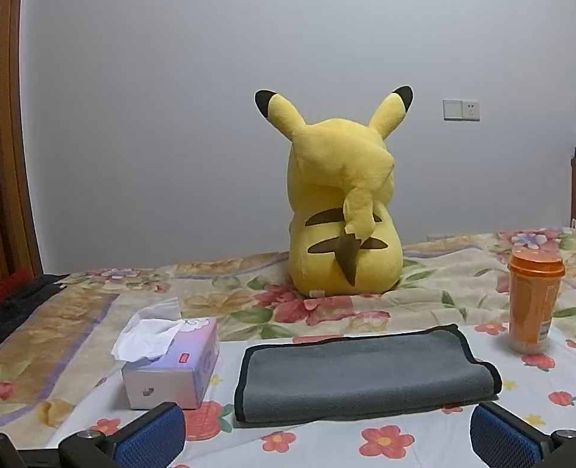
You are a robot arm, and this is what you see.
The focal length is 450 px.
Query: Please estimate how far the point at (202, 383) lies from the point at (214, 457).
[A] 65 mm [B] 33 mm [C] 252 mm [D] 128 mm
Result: D
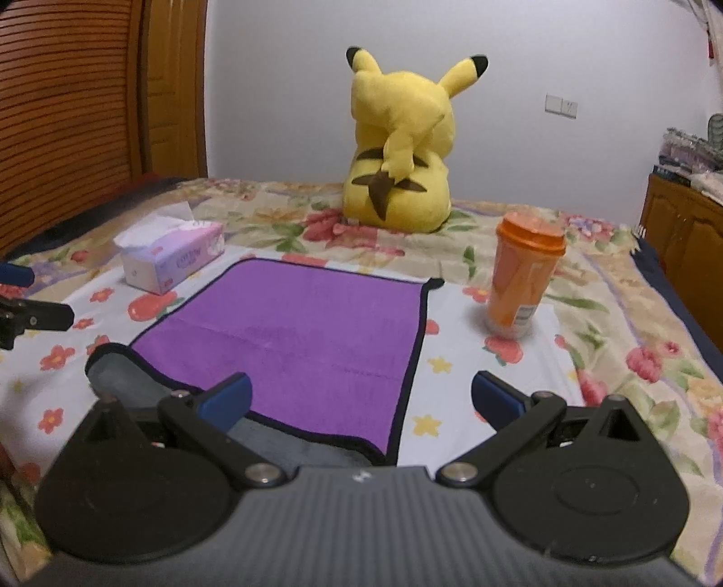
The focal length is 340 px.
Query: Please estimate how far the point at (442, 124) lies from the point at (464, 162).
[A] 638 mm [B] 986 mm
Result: B
